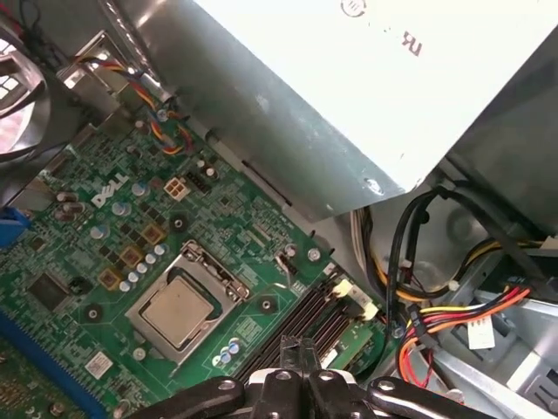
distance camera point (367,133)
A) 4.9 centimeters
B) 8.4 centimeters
B
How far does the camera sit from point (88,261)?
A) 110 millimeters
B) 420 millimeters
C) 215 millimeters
C
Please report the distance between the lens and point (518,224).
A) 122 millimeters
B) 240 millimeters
B
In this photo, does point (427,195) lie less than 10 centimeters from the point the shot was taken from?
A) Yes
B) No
B
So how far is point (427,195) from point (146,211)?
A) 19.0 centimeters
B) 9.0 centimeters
A
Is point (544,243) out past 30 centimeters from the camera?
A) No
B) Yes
A
